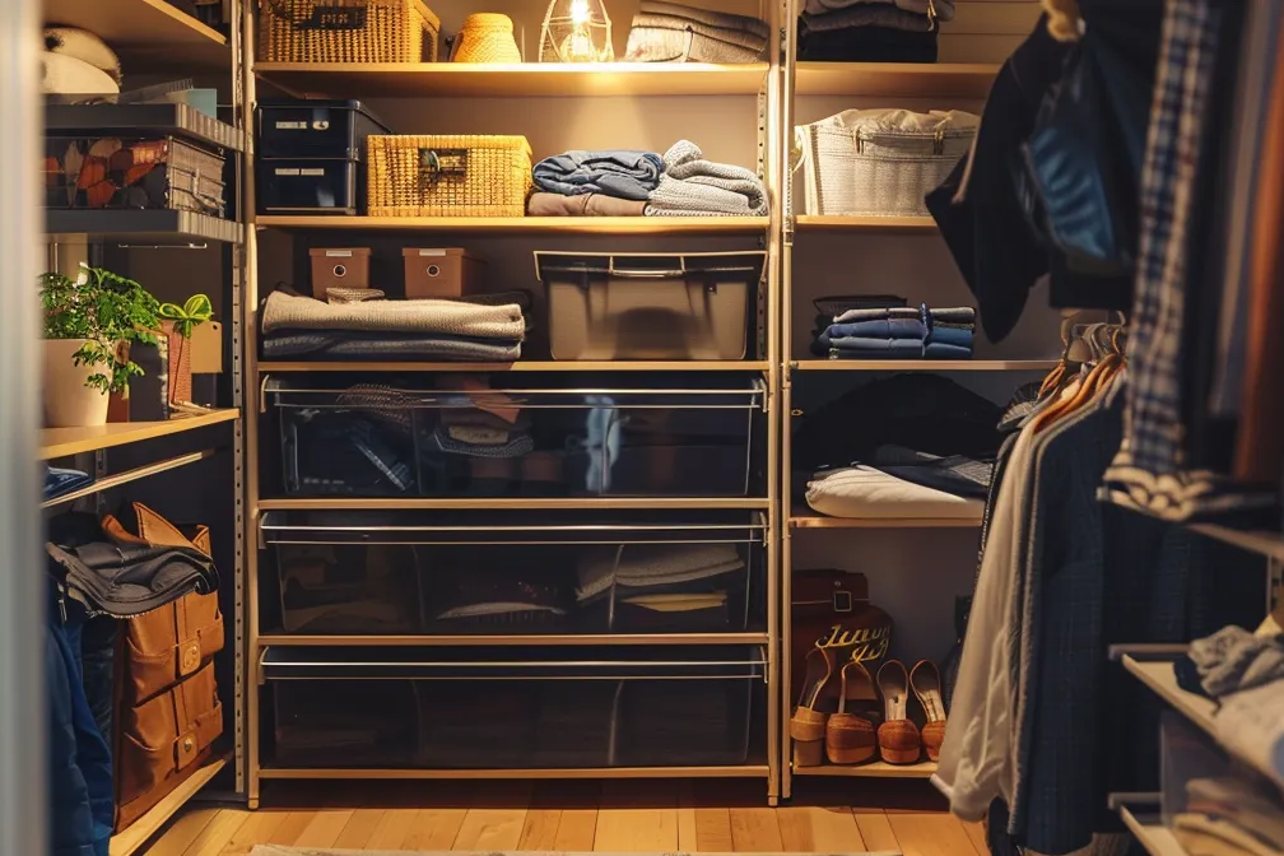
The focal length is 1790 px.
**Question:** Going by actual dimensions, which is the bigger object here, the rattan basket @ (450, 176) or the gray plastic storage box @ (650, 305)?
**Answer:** gray plastic storage box

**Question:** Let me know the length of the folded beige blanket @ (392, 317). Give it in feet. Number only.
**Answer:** 1.5

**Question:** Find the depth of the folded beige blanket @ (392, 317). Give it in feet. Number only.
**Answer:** 10.2

